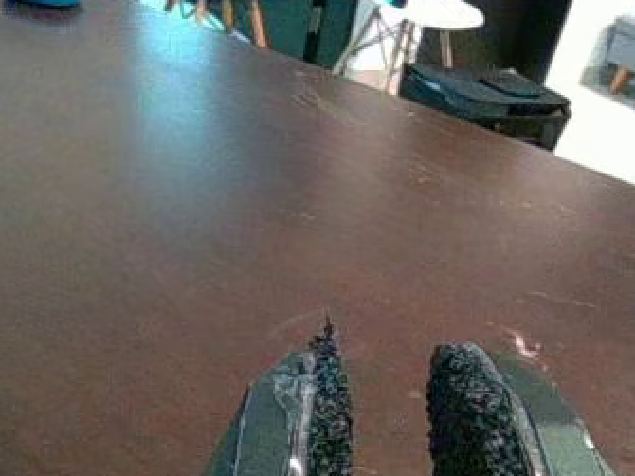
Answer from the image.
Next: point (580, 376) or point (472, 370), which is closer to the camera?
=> Point (472, 370)
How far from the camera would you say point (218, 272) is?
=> 36.4 cm
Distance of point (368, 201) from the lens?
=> 46.7 cm
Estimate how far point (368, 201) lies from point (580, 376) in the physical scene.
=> 17.5 cm
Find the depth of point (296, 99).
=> 60.9 cm
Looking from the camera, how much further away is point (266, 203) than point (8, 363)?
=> 16.0 cm
